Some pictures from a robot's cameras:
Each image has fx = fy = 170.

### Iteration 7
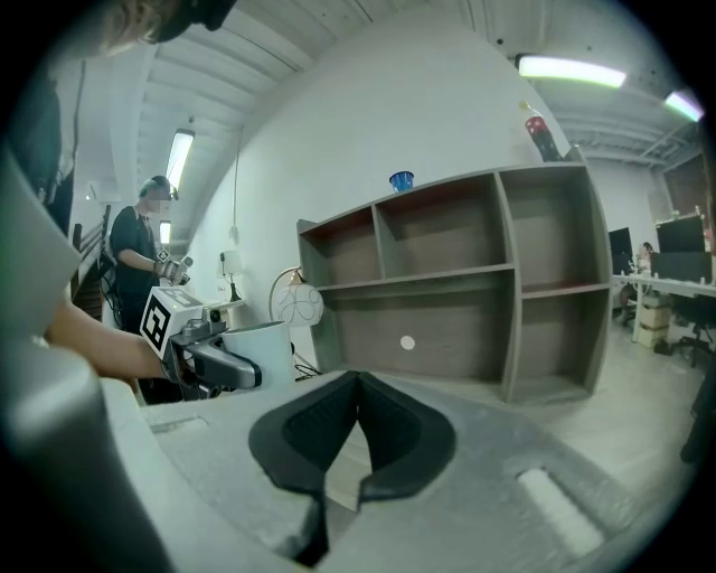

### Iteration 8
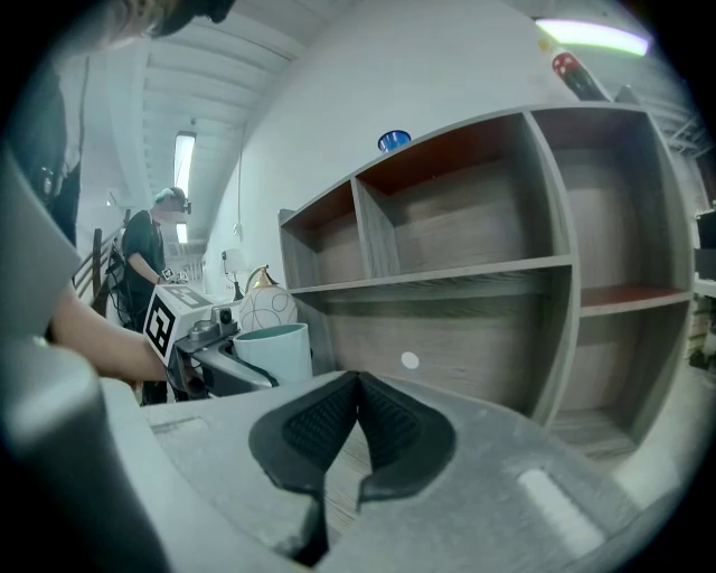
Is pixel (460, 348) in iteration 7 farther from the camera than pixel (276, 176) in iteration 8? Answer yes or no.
No
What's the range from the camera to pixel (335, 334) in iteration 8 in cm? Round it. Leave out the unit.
59
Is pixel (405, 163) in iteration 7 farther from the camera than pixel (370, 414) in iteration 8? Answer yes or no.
Yes
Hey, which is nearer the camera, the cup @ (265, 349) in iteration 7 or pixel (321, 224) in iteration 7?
cup @ (265, 349) in iteration 7
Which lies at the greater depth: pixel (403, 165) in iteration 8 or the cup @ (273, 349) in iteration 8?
pixel (403, 165) in iteration 8
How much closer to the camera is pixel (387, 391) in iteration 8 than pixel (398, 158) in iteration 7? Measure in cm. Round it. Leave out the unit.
42
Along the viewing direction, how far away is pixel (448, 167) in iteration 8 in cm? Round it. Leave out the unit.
28
